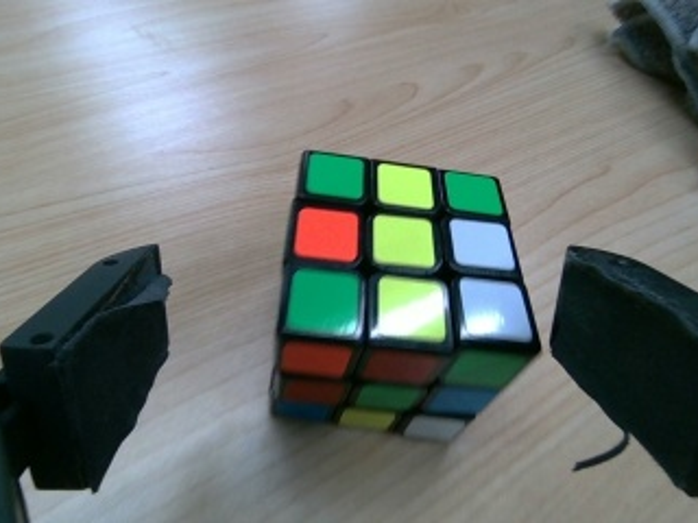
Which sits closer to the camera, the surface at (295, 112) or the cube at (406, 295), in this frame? the cube at (406, 295)
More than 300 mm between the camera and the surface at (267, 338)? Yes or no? no
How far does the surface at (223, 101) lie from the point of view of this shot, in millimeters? 227 mm
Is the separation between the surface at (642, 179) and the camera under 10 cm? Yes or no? no
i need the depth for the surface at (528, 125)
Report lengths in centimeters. 25.1 cm
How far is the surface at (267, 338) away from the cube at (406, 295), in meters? 0.064 m
